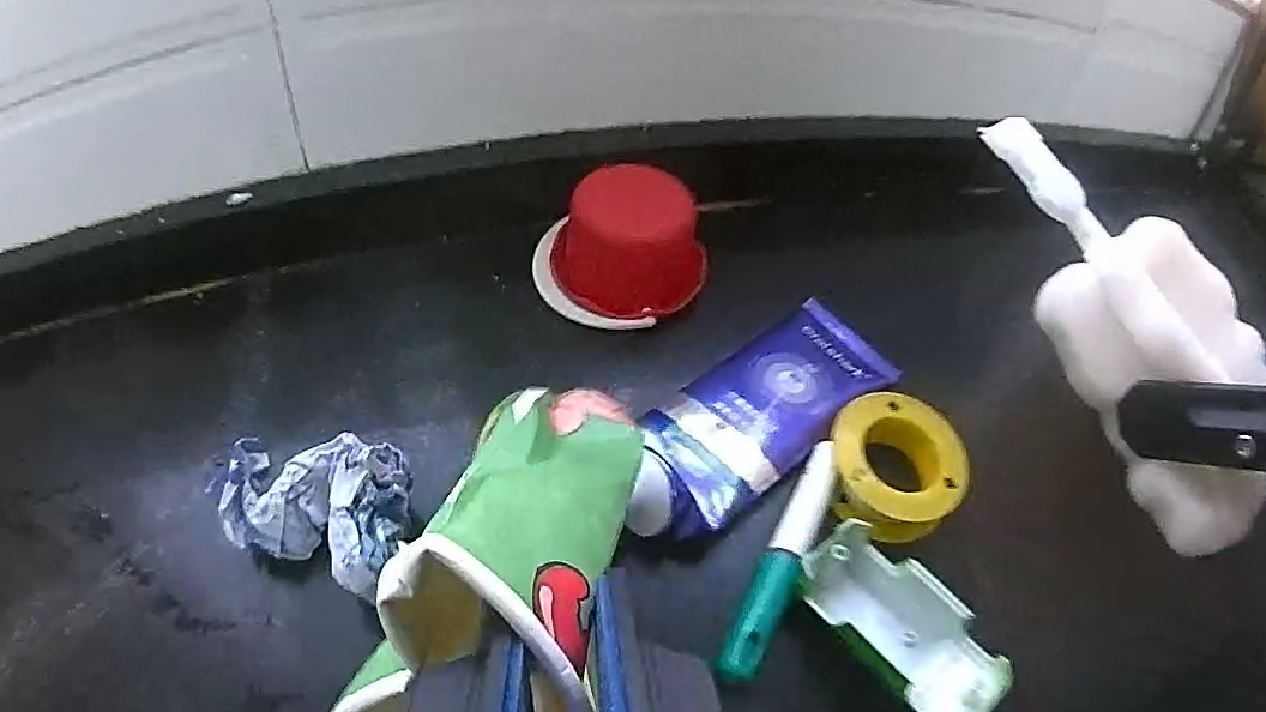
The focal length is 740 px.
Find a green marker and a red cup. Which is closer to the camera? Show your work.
Green marker: at (772, 585), depth ≈ 22.7 cm
Red cup: at (630, 245), depth ≈ 28.0 cm
Comparison: 22.7 < 28.0
Answer: green marker
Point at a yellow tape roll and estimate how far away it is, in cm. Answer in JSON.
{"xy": [896, 465], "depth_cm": 26.9}
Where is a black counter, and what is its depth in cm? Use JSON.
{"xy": [10, 598], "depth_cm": 22.7}
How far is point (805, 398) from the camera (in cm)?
27.4
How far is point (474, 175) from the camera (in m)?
0.311
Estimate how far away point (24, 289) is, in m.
0.288
